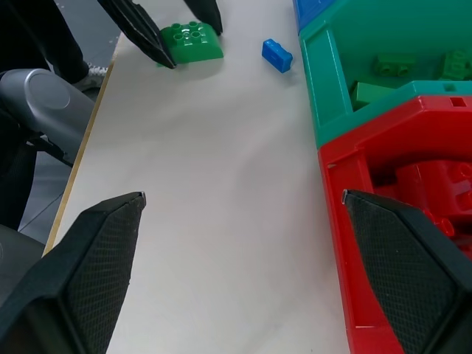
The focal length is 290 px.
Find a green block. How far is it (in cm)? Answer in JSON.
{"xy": [192, 42], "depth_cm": 26.2}
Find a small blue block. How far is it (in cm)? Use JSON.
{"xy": [274, 53], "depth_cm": 26.4}
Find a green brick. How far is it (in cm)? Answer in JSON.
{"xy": [366, 94], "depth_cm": 21.1}
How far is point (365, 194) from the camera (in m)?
0.094
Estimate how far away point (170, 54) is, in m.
0.259
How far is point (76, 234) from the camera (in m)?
0.068
